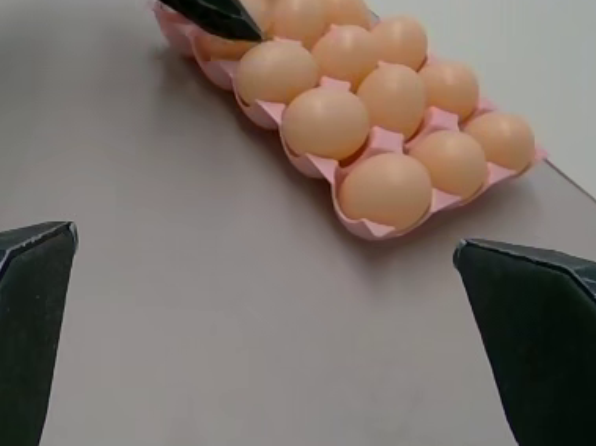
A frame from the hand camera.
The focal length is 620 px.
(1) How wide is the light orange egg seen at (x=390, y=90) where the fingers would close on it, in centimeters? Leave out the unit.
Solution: 3.6
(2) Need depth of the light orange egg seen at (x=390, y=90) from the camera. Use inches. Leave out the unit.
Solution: 13.1
